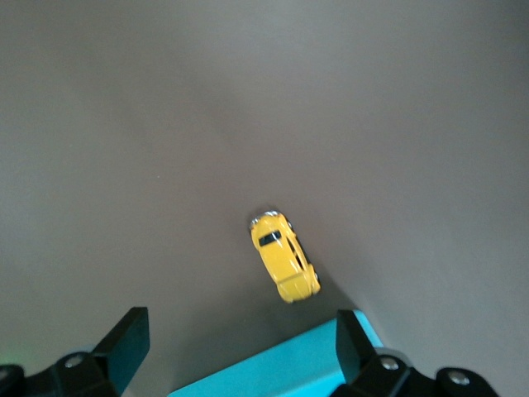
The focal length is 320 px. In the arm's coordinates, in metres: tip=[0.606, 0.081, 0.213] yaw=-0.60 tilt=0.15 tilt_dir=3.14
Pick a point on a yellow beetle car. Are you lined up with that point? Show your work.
Yellow beetle car: pixel (274, 239)
Where the gripper would land: (277, 218)
Offset right in the image ≈ -0.002 m
Offset up in the image ≈ -0.018 m
Image right, in the arm's axes = (cos(yaw), sin(yaw)) = (cos(-0.60), sin(-0.60)) = (0.825, -0.565)
Image up, in the arm's axes = (-sin(yaw), cos(yaw)) = (0.565, 0.825)
Move = offset right × image right + offset up × image up = -0.002 × (0.825, -0.565) + (-0.018) × (0.565, 0.825) = (-0.012, -0.014) m
Target = tip + move = (0.606, 0.081) + (-0.012, -0.014) = (0.594, 0.067) m
Length of the move = √((-0.012)² + (-0.014)²) = 0.018 m
Lined up (within 0.02 m)? 0.018 < 0.02, so yes
